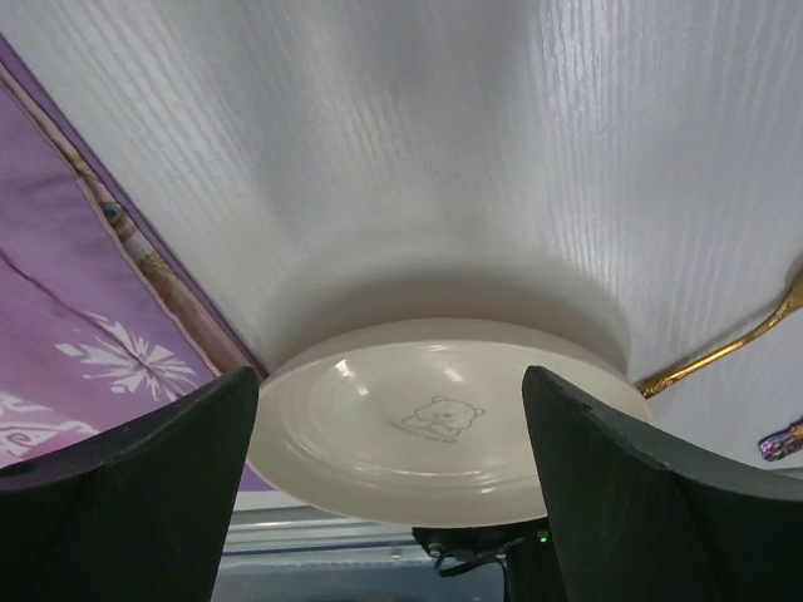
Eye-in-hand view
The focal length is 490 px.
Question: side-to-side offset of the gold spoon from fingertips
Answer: 12.8 cm to the right.

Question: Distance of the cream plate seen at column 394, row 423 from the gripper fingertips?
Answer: Roughly 12.7 cm.

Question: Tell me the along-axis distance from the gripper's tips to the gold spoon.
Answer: Roughly 3.9 cm.

